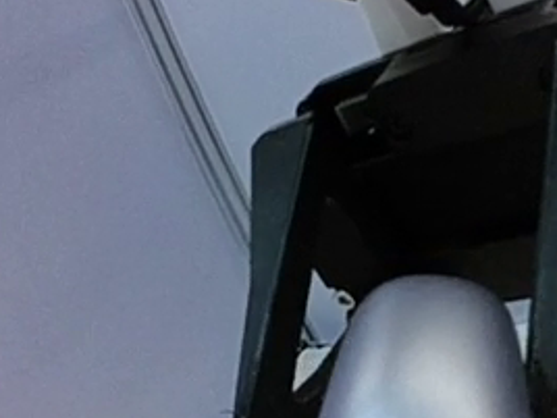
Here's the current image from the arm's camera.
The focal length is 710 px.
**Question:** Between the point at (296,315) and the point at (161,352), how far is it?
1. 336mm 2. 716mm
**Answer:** 2

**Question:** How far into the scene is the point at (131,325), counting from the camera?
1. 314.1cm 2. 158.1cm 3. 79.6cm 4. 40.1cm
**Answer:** 3

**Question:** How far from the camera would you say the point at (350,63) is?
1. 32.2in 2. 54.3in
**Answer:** 1

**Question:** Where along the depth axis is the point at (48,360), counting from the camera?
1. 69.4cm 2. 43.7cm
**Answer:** 1

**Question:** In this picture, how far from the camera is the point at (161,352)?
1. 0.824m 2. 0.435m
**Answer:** 1

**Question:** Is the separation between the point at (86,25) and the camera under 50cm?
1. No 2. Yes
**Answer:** 1

